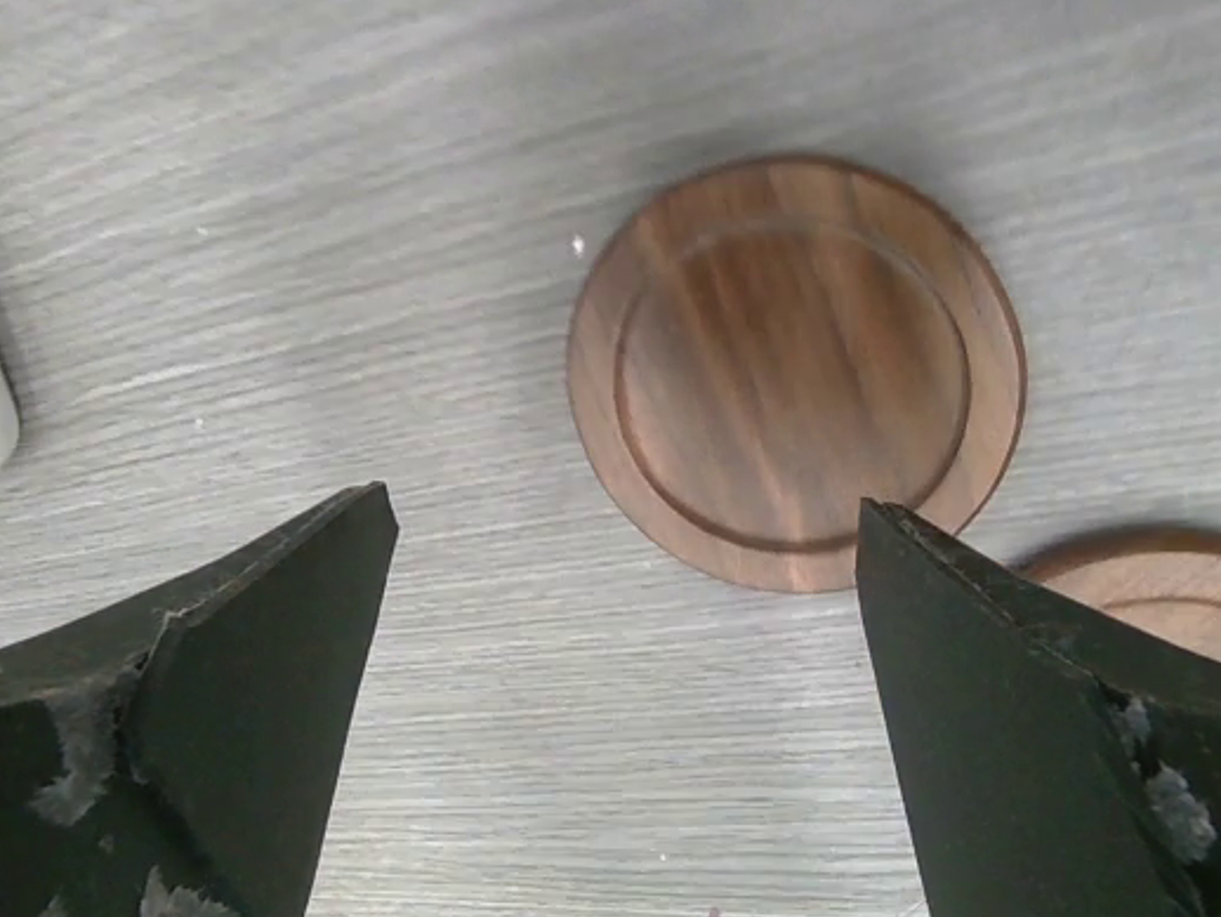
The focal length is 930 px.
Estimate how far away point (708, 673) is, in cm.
21.4
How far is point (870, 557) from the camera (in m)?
0.141
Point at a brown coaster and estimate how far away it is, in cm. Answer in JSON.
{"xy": [797, 350], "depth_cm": 18.3}
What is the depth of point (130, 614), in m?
0.094
